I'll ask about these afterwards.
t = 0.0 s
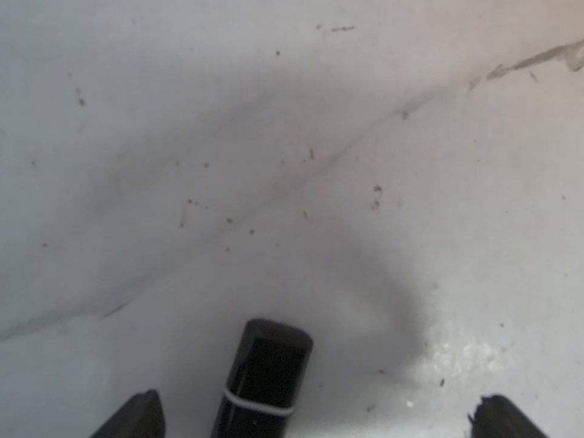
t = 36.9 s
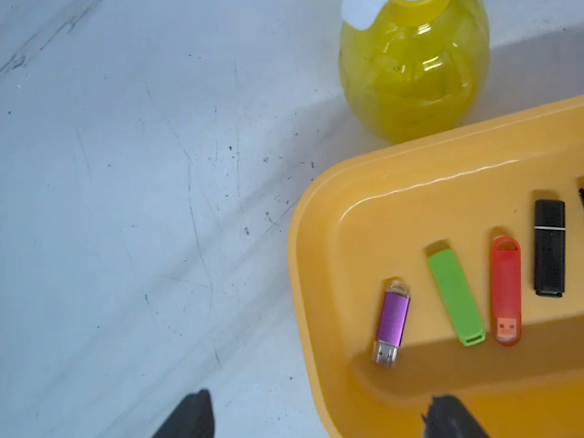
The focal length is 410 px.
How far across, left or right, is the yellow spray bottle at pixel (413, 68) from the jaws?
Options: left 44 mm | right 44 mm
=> right 44 mm
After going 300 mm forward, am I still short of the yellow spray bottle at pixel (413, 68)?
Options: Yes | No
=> No
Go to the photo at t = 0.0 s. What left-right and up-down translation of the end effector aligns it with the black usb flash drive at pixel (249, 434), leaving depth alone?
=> left 19 mm / down 6 mm
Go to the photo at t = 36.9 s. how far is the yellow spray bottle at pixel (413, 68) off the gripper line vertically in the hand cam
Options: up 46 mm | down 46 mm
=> up 46 mm
